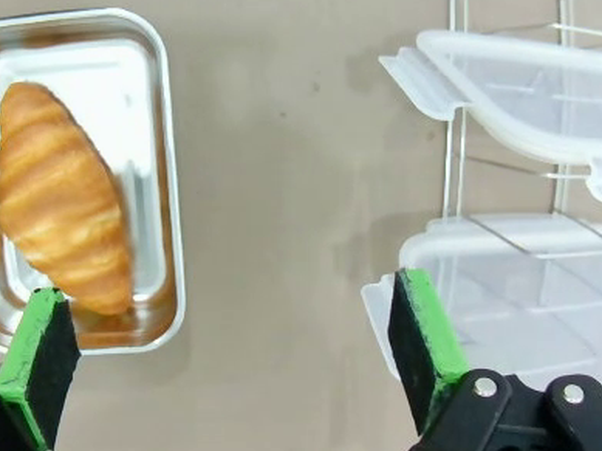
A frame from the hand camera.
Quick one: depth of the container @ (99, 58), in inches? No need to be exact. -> Approximately 13 inches.
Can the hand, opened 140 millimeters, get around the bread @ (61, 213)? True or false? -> true
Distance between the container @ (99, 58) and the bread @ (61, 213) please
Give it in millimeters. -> About 96 millimeters apart.
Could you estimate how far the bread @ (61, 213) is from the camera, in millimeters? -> Looks like 296 millimeters.
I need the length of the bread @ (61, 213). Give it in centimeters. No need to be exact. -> 14 centimeters.
